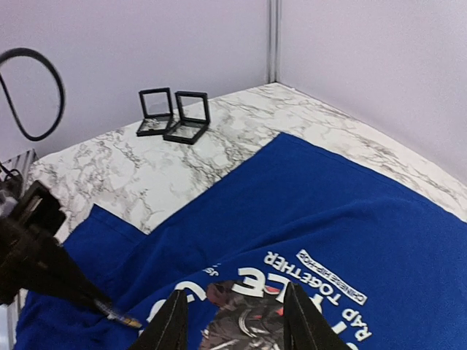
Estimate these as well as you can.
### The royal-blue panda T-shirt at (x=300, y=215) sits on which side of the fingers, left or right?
right

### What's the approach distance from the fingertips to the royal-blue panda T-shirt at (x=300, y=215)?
19.4 cm

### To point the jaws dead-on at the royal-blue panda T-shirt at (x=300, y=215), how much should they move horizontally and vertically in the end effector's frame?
right by 9.4 cm; down by 9.7 cm

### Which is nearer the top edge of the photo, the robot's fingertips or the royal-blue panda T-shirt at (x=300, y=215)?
the royal-blue panda T-shirt at (x=300, y=215)

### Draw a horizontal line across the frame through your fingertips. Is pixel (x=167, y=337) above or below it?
below

